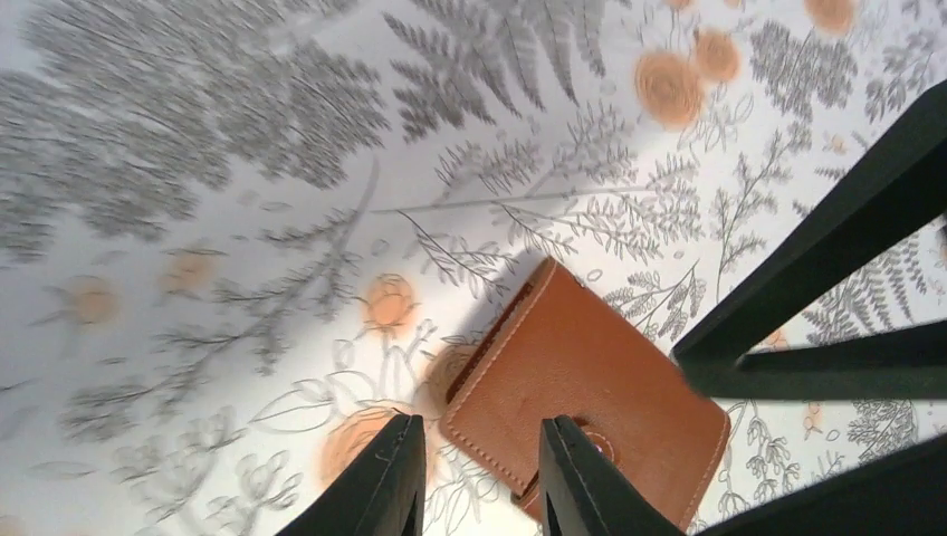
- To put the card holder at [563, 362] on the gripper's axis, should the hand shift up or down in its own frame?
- down
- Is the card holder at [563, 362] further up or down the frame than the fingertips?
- up
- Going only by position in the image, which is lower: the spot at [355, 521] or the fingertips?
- the spot at [355, 521]
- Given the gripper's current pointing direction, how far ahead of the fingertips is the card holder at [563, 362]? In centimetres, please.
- ~7.7 centimetres
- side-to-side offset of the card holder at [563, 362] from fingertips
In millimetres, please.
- 30 millimetres right
